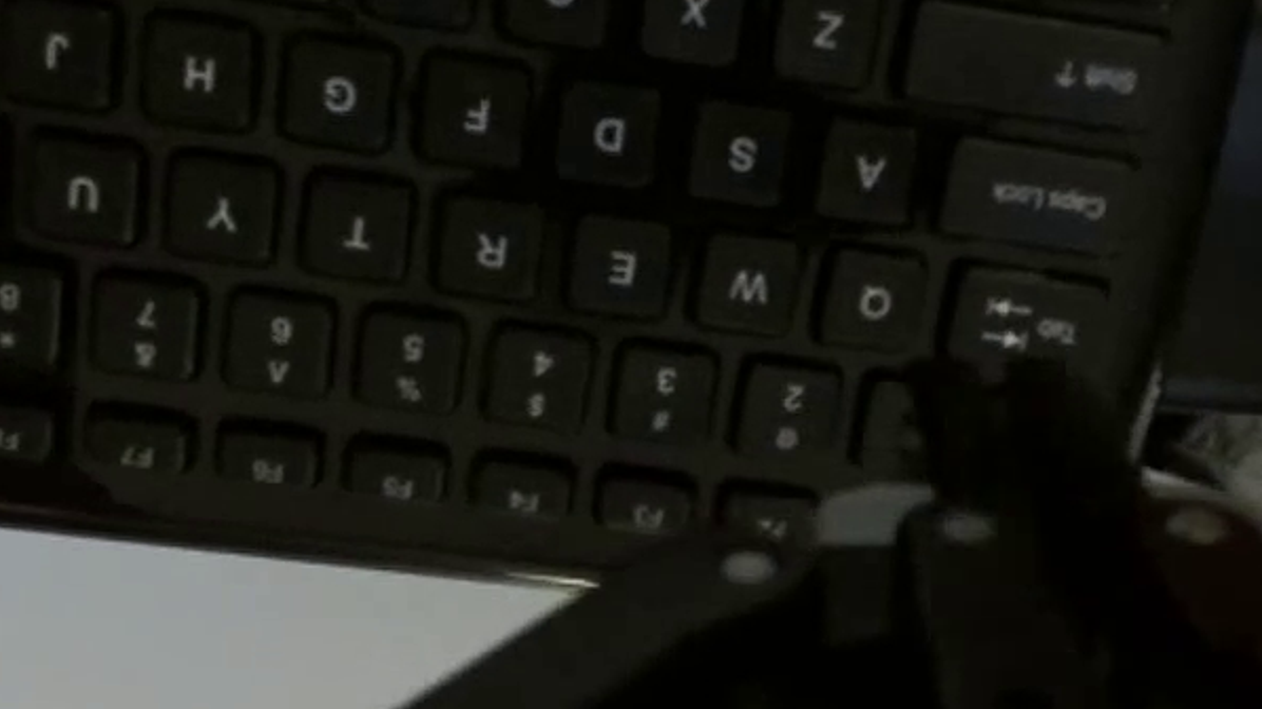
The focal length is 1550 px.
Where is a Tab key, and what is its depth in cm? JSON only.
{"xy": [1028, 323], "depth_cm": 23.2}
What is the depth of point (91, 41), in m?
0.210
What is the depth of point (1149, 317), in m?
0.235
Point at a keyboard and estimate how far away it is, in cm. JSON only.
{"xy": [292, 148], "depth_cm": 21.9}
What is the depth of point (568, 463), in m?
0.235
